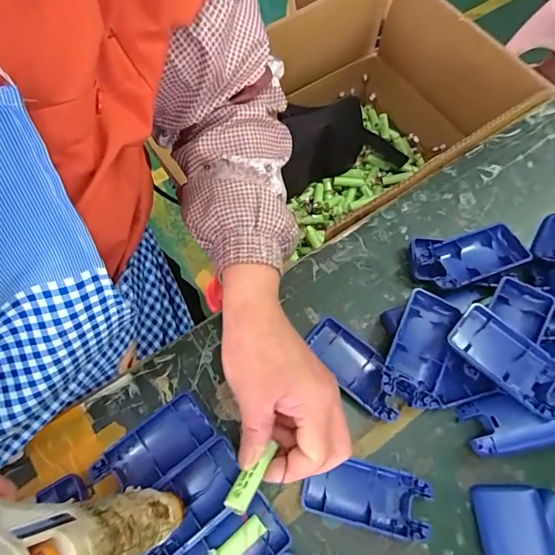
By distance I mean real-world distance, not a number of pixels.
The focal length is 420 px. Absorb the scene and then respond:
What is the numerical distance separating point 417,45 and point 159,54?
0.554 meters

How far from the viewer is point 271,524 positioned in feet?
0.993

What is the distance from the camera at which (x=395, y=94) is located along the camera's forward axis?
0.728 m

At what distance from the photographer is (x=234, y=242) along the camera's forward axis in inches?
11.46

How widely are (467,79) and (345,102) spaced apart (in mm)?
172

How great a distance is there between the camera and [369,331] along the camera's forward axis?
0.383 m

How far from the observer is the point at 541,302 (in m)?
0.369

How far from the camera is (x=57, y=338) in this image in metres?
0.232

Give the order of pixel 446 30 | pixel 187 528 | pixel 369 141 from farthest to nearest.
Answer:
pixel 369 141
pixel 446 30
pixel 187 528

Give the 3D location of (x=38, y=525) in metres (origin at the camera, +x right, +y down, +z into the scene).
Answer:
(-0.121, 0.126, 0.201)

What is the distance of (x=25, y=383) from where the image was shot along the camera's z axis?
239mm

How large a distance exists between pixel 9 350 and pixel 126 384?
12.0 cm

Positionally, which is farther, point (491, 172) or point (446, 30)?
point (446, 30)

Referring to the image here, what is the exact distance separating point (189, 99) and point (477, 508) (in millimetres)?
367

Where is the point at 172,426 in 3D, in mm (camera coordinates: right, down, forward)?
(-84, 118, 324)

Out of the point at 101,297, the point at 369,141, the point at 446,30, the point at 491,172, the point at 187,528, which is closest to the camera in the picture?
the point at 101,297

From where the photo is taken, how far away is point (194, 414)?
32.9 cm

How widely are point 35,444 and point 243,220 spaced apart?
0.240 m

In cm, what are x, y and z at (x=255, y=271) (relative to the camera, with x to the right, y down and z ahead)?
(-1.6, -0.4, 28.5)

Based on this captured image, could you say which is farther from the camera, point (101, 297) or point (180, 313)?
point (180, 313)

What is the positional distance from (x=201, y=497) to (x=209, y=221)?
0.675 feet

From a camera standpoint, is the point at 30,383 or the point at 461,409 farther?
the point at 461,409

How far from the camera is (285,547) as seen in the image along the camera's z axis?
11.57 inches
